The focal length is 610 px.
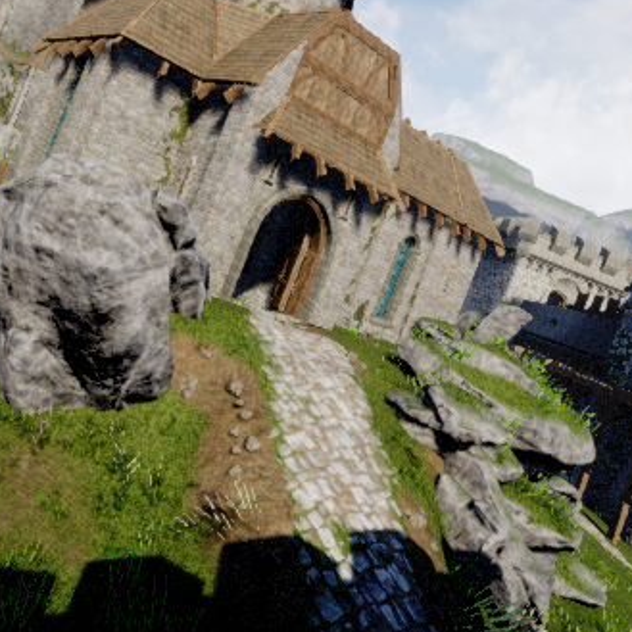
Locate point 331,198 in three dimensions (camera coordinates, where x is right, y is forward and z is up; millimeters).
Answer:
(411, 19431, 3758)

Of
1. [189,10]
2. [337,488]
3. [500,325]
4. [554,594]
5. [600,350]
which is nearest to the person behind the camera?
[337,488]

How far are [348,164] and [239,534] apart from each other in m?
11.4

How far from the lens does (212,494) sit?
1181 centimetres

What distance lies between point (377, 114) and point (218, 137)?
18.0 ft

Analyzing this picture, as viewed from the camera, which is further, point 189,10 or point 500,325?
point 500,325

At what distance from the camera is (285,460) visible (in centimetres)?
1257

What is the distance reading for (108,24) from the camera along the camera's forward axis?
55.9ft

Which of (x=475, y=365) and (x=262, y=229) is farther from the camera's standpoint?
(x=262, y=229)

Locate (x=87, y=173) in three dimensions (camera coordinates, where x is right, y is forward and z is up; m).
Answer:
(-4.89, 12.26, 3.03)

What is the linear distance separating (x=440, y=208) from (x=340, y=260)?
29.4 feet

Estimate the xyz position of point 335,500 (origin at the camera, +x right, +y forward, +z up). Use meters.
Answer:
(0.21, 12.22, -3.22)

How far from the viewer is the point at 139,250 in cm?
1128

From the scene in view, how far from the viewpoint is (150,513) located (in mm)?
11629

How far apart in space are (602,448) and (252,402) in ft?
93.9

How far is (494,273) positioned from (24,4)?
164ft

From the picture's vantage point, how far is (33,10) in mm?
48953

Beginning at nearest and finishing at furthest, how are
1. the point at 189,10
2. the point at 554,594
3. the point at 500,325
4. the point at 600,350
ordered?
the point at 189,10 < the point at 554,594 < the point at 500,325 < the point at 600,350

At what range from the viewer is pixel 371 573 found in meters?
11.3

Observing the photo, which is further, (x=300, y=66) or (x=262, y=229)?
(x=262, y=229)

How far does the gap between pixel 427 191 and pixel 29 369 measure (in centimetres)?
1938

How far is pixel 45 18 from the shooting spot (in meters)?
49.9

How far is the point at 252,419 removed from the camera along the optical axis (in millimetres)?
13301
